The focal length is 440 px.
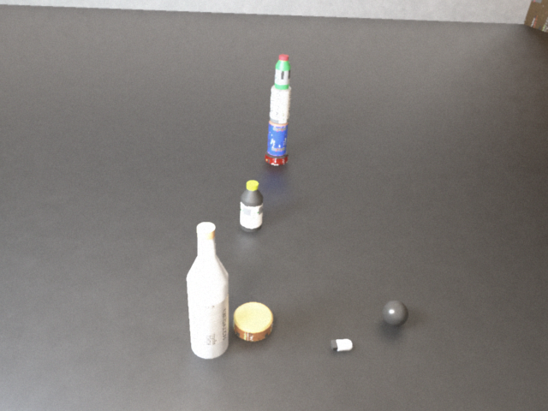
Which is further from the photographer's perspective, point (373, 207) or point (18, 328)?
point (373, 207)

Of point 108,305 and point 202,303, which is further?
point 108,305

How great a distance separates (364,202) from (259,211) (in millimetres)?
386

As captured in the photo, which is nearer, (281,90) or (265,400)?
(265,400)

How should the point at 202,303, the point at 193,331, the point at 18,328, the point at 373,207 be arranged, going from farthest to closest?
the point at 373,207 > the point at 18,328 > the point at 193,331 > the point at 202,303

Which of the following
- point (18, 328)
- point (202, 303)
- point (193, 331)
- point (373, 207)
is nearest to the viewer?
point (202, 303)

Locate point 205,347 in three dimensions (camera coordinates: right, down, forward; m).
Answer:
(-0.135, 0.281, 0.874)

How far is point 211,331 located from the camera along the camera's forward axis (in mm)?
851

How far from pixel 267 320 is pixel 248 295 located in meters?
0.120

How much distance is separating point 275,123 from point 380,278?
0.675m

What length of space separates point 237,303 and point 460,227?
0.740 metres

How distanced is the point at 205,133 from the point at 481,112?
1380 mm

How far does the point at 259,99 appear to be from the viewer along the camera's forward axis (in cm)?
216.9

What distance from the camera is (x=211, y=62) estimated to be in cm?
265.4

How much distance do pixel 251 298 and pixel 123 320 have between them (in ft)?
0.943

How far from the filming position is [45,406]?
789 millimetres

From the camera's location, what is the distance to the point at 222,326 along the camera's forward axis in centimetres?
86.0

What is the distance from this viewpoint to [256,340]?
930 millimetres

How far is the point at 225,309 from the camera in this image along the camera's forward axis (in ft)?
2.777

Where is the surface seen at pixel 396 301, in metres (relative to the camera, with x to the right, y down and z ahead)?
(0.271, 0.214, 0.979)

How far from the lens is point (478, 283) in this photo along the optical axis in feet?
3.700

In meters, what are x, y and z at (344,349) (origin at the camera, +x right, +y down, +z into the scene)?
(0.148, 0.301, 0.920)

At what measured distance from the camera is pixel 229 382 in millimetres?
850
